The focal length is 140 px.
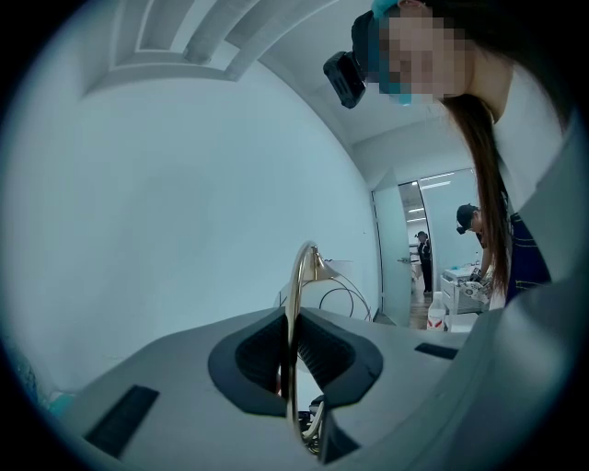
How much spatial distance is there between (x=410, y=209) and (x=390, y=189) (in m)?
0.743

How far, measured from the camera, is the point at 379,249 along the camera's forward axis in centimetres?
222.9

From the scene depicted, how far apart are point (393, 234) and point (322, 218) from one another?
5.313 feet

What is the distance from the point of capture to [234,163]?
43.9 centimetres

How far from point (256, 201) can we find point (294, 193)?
23.9 cm

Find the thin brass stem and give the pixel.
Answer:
(296, 304)

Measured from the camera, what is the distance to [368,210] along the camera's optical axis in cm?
205.5

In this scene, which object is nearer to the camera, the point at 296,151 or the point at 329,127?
the point at 296,151

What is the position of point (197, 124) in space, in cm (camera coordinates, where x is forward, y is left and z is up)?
(33.5, 32.3, 37.4)

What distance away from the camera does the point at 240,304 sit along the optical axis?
0.402 meters

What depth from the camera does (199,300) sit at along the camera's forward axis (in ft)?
1.034

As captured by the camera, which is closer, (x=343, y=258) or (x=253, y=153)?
(x=253, y=153)

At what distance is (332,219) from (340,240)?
18.8 cm

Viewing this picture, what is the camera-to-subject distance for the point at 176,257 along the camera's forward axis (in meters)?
0.290

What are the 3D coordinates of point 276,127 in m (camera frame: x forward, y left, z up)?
(0.628, 0.092, 0.580)

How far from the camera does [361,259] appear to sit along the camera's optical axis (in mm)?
1395

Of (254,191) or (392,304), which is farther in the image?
(392,304)

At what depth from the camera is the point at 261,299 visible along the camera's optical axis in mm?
464
